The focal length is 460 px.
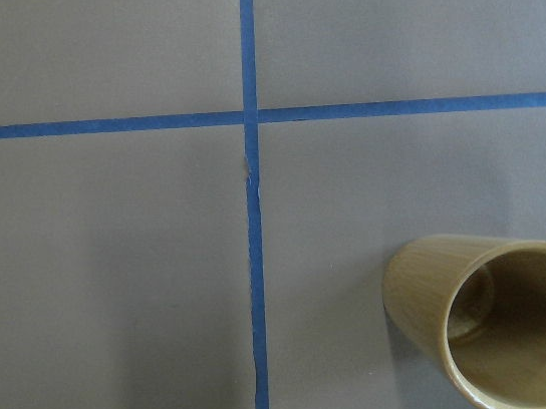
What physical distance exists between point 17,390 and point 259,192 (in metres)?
0.241

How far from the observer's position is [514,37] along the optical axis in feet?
1.122

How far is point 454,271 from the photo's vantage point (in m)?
0.223

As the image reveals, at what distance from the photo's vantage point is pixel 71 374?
347 mm

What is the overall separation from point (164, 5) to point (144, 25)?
0.021 metres

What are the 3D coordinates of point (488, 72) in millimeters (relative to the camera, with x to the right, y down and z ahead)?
(155, -95, 342)

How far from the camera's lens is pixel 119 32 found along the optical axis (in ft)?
1.152

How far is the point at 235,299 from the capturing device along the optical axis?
34.4 centimetres

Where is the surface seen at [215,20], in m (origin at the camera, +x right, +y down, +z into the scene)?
(-0.043, -0.138, 0.349)

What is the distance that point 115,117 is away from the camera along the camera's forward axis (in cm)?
35.0

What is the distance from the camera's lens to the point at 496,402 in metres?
0.218

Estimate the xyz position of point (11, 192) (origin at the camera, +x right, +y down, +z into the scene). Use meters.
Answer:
(-0.201, -0.009, 0.351)

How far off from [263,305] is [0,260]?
20.6 cm

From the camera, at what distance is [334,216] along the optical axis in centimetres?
34.3

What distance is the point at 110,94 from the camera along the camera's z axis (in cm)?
35.0

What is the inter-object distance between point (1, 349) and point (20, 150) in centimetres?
15.4

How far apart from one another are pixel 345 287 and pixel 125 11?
265 mm

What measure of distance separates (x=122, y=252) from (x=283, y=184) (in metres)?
0.132
